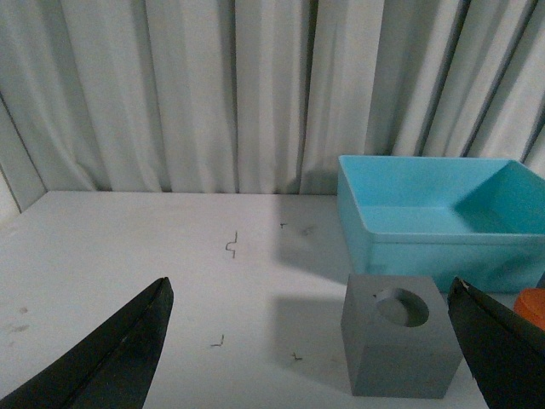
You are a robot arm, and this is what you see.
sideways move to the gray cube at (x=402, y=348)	10.3 cm right
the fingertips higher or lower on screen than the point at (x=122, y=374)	higher
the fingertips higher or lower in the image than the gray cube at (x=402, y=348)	higher
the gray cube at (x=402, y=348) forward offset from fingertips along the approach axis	11.4 cm
